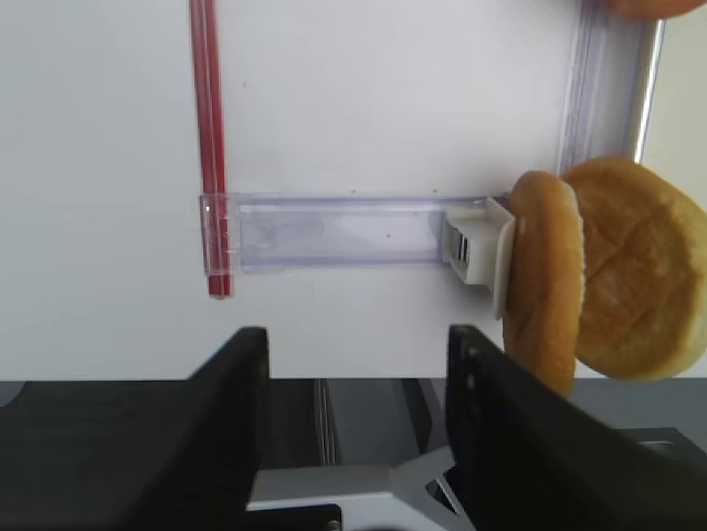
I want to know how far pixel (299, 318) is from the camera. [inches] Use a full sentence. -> Pixel (299, 318) lies at roughly 10.8 inches from the camera.
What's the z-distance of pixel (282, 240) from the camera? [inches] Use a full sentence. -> The distance between the camera and pixel (282, 240) comes out to 10.2 inches.
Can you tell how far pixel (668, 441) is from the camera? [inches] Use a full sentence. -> In this image, the depth of pixel (668, 441) is roughly 21.3 inches.
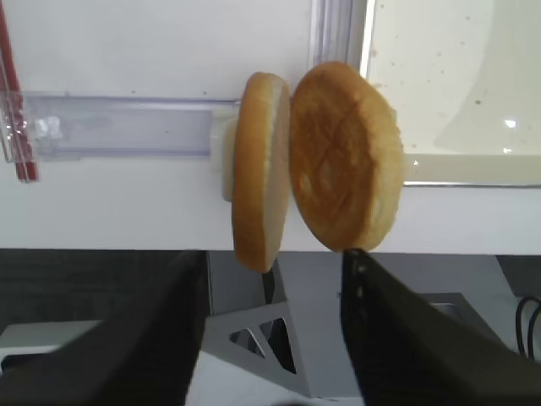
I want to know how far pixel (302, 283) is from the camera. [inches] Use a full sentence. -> Pixel (302, 283) lies at roughly 21.3 inches from the camera.
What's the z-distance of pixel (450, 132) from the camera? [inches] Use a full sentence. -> The distance between the camera and pixel (450, 132) comes out to 9.6 inches.
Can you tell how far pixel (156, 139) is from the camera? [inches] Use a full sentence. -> In this image, the depth of pixel (156, 139) is roughly 9.4 inches.
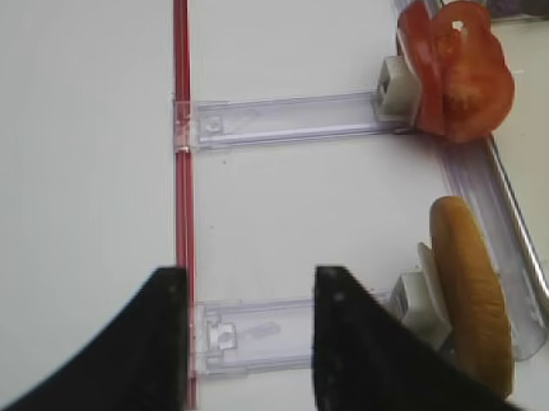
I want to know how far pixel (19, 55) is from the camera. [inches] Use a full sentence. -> Pixel (19, 55) lies at roughly 17.3 inches from the camera.
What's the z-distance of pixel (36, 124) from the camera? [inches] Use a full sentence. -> The distance between the camera and pixel (36, 124) comes out to 16.1 inches.
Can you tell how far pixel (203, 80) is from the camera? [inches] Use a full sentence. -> In this image, the depth of pixel (203, 80) is roughly 16.7 inches.
